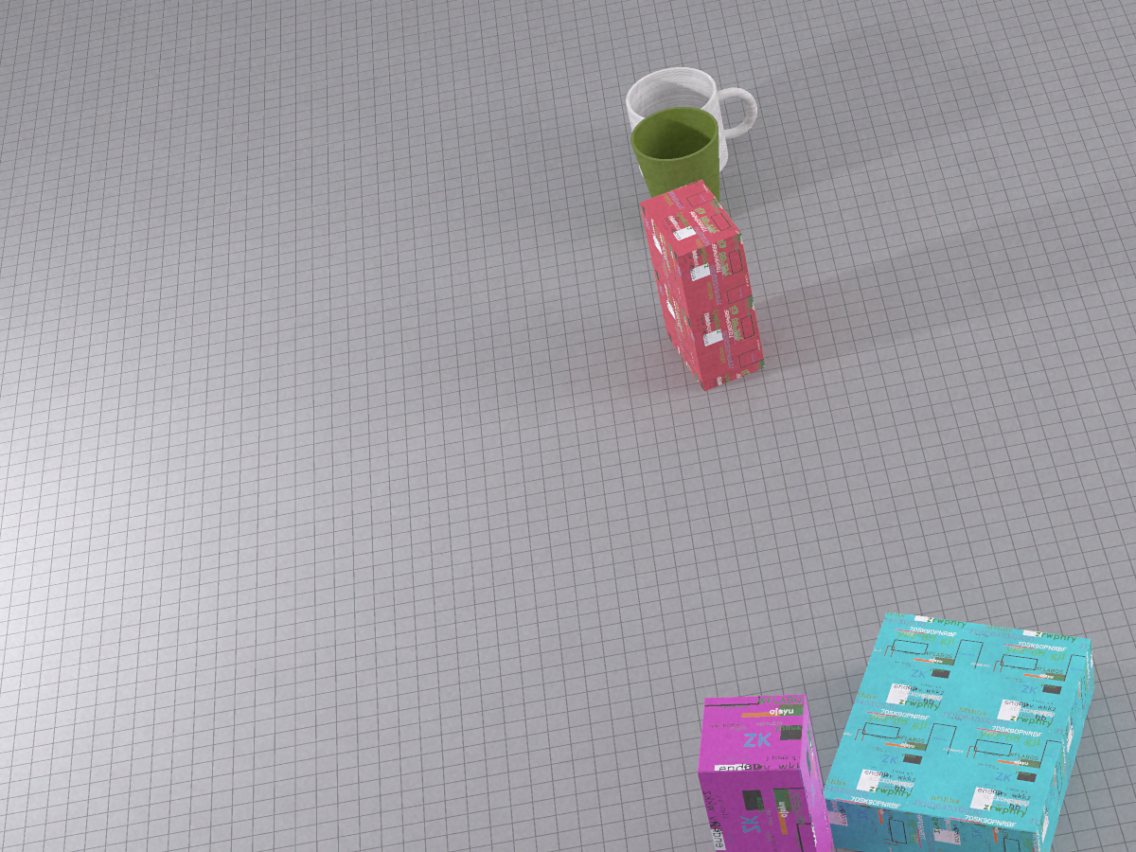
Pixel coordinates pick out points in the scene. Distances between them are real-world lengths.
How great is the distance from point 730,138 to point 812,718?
76.2 centimetres

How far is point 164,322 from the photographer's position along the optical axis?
2.619 metres

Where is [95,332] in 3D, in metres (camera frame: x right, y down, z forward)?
(-0.473, -0.093, 2.627)

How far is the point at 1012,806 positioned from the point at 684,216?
658mm

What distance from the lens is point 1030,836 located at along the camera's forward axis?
1898 mm

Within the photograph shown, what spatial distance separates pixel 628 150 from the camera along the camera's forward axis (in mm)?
2686

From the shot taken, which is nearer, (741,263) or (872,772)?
(872,772)

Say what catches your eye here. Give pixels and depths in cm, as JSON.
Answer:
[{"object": "cup", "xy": [678, 150], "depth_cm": 257.9}]

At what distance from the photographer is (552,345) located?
2483 mm

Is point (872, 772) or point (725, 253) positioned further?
point (725, 253)

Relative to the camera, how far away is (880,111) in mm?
2657

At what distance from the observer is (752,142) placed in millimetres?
2658

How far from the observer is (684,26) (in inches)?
111.47

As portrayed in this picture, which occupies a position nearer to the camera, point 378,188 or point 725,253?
point 725,253

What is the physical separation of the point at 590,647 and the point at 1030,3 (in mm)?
959

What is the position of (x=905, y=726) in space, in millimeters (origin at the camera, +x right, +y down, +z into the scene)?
(256, 228, 1988)

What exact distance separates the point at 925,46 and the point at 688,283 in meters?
0.559

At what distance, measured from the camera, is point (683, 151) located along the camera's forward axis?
2.580 m
